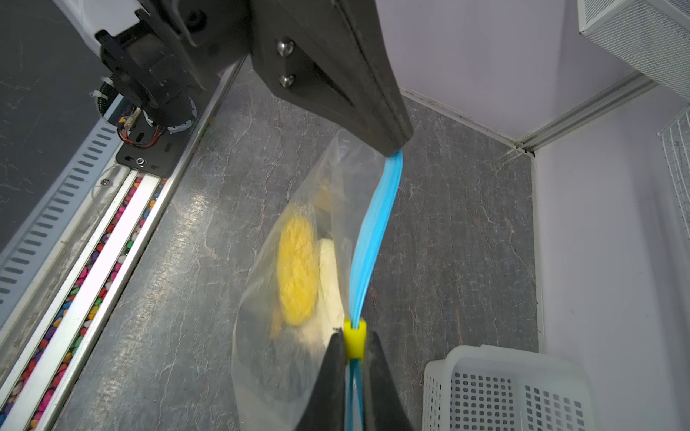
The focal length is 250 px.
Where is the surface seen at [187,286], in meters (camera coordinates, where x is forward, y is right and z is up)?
(0.360, -0.219, -0.092)

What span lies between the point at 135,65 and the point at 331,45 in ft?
1.020

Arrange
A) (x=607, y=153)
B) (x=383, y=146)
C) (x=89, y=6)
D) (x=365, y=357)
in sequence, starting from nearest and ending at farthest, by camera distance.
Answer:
1. (x=365, y=357)
2. (x=383, y=146)
3. (x=89, y=6)
4. (x=607, y=153)

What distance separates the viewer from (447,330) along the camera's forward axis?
17.64 inches

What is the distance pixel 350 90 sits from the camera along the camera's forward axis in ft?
0.336

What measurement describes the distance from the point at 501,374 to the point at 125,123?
735 millimetres

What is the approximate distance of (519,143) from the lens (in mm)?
660

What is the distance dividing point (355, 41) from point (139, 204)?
41.2cm

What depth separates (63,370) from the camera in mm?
310

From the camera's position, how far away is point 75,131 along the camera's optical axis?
36.8 cm

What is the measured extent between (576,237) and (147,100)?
2.553 feet

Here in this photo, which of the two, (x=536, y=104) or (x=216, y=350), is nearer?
(x=216, y=350)

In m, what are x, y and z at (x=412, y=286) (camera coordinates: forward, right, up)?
(0.451, 0.122, -0.118)

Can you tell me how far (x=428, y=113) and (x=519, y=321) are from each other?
1.485ft

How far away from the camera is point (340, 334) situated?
9.1 centimetres

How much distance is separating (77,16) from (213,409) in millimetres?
443

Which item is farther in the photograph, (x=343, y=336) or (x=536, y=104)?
(x=536, y=104)

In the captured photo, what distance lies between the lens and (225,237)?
388 millimetres

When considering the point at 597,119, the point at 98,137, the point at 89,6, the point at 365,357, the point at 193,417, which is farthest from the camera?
the point at 597,119

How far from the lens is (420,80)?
592 mm

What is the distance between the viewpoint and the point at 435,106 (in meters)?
0.584

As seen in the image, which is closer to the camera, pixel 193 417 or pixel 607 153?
pixel 193 417

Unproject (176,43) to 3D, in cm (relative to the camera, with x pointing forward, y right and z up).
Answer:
(9.8, -6.7, 6.4)
